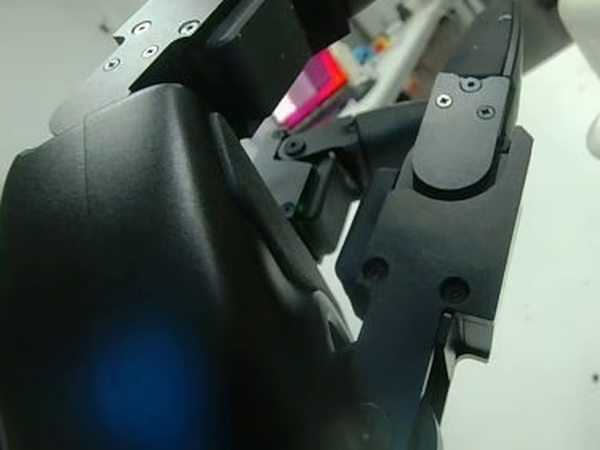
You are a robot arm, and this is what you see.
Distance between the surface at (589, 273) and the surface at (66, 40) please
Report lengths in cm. 261.4 centimeters
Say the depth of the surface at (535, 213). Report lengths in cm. 37.9 centimeters
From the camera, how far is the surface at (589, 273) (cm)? 29.3 centimeters
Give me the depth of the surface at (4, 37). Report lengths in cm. 219.6 centimeters
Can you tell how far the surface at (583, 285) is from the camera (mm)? 290 millimeters
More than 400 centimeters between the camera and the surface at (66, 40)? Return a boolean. false
